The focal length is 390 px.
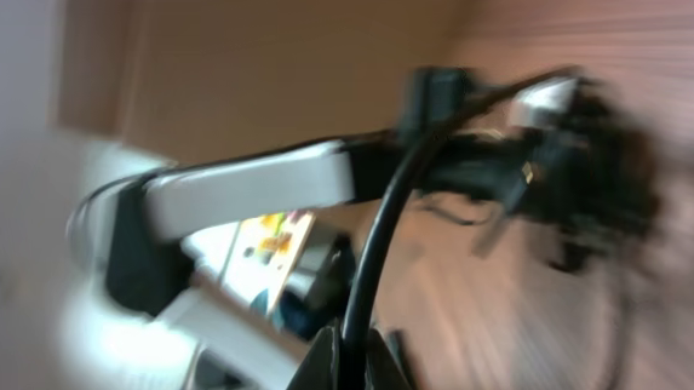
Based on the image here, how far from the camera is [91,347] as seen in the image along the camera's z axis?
113.81 inches

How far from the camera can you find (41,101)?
7.233 ft

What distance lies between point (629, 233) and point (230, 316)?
371mm

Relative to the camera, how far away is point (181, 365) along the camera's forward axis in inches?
121.10

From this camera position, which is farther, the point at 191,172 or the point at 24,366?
the point at 24,366

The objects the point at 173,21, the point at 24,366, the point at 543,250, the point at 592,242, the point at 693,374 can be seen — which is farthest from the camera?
the point at 24,366

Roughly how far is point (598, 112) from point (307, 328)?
2.266m

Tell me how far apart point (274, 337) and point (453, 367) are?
226 mm

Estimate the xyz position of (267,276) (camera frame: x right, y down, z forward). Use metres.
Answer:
(-0.500, 0.515, 2.461)

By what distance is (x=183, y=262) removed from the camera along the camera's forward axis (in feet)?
1.249

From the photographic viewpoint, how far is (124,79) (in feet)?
2.689

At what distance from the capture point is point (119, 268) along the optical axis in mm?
344

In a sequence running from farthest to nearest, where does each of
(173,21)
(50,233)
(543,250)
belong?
(50,233) > (173,21) > (543,250)

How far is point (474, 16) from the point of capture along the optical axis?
0.746 metres

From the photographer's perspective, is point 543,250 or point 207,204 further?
point 543,250

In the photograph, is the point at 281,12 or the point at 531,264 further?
the point at 281,12

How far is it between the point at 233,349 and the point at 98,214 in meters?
0.182

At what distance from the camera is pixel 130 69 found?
0.810 meters

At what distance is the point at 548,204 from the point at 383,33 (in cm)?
59.7

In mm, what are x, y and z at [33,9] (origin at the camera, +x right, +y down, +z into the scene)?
(-1631, -967, 2061)

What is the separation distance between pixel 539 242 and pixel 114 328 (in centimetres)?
324.1

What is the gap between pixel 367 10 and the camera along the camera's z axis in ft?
2.575

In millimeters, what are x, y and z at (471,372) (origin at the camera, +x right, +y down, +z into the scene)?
(144, 205, 445)
